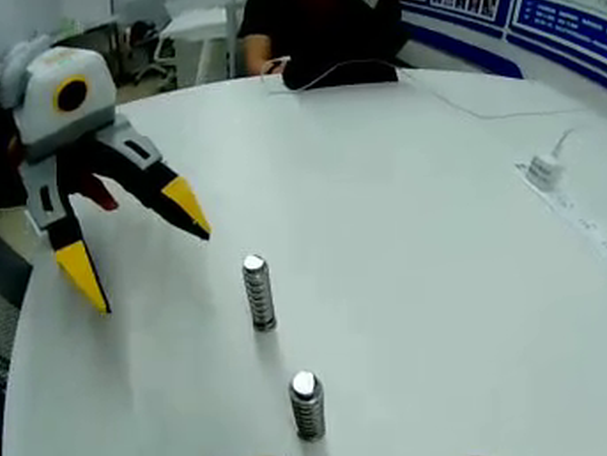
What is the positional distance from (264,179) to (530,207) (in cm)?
29.2

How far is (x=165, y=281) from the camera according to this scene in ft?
0.94

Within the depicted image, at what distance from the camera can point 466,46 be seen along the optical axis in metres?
2.65

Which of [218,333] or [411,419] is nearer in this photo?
[411,419]

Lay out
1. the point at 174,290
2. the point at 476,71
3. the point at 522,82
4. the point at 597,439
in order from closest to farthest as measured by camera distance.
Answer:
the point at 597,439 < the point at 174,290 < the point at 522,82 < the point at 476,71

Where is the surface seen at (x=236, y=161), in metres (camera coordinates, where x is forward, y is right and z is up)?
(0.435, -0.081, 0.079)

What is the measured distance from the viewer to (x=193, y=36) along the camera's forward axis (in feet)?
5.74

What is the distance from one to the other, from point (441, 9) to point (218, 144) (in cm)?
325.6

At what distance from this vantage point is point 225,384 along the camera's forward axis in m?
0.21

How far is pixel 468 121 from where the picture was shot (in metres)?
0.55

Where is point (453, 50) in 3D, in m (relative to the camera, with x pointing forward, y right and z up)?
(2.800, 1.200, 1.595)

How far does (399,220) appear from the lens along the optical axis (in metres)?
0.34

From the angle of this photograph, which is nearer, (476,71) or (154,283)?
(154,283)

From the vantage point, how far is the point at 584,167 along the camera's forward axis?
45.9cm

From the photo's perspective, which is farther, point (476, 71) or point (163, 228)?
point (476, 71)

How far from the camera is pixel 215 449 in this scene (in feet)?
0.59

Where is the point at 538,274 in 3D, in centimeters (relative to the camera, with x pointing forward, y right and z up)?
(27.7, 20.3, -3.5)

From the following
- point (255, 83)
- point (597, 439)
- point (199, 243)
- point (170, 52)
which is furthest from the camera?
point (170, 52)

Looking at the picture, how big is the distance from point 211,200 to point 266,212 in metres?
0.06

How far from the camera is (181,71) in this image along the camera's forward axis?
8.306ft

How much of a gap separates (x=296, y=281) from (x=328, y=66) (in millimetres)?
504

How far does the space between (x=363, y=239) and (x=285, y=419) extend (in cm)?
17.0

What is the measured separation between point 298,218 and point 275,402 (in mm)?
177
